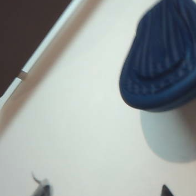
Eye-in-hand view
Do you know how far the fingertips are from the tilted dark navy foam slipper at (171, 53)? Roughly is fine. Say it as you would aloud. Answer: sixteen centimetres
